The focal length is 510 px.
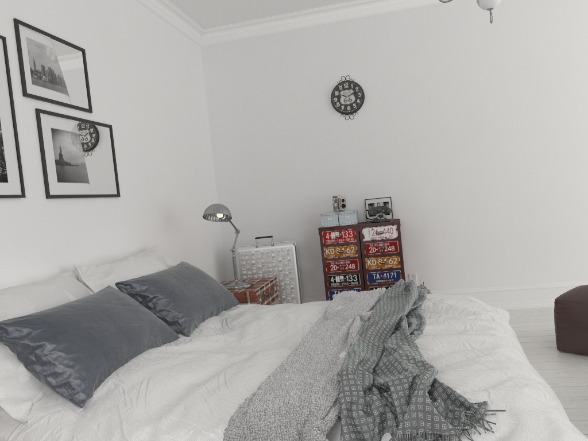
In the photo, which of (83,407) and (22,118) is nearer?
(83,407)

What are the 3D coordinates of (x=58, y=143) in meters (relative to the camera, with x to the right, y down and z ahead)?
(-1.33, -0.44, 2.89)

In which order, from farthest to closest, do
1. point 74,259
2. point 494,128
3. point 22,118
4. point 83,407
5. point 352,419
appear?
point 494,128 > point 74,259 > point 22,118 > point 83,407 > point 352,419

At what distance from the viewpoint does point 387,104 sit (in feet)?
16.0

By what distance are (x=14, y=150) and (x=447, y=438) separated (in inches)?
92.6

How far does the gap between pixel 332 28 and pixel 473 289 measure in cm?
284

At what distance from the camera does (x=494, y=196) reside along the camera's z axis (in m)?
4.72

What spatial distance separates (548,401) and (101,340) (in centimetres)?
165

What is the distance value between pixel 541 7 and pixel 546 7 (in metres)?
0.04

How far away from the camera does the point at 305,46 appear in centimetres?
501

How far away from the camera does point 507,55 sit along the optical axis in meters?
4.63

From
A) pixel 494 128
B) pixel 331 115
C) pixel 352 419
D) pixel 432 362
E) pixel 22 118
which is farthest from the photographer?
pixel 331 115

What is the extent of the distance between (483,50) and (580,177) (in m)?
1.44

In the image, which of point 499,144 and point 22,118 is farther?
point 499,144

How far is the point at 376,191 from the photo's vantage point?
4943 mm

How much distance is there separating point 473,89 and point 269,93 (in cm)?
195

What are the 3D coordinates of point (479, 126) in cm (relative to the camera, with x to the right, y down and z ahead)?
(171, -87, 471)

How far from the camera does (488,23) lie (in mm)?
4646

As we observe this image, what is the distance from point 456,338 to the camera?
220 cm

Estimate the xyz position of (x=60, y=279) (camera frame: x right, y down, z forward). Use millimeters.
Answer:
(-1145, 292, 2499)

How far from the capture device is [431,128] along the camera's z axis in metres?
4.80

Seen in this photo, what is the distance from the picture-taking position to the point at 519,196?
4673mm
